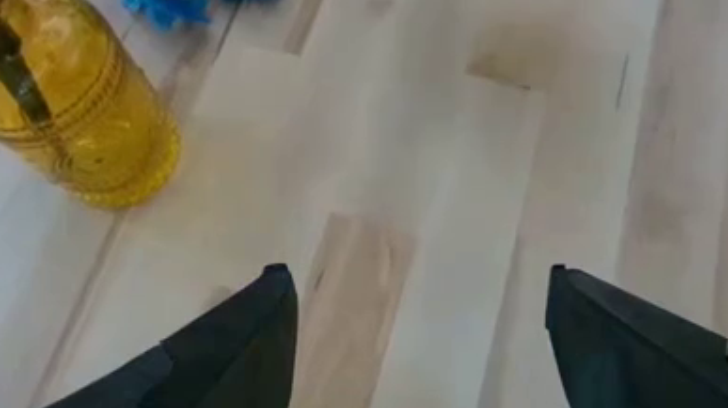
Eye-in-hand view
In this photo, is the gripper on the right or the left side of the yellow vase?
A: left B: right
B
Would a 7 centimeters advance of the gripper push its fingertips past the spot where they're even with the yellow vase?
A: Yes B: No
B
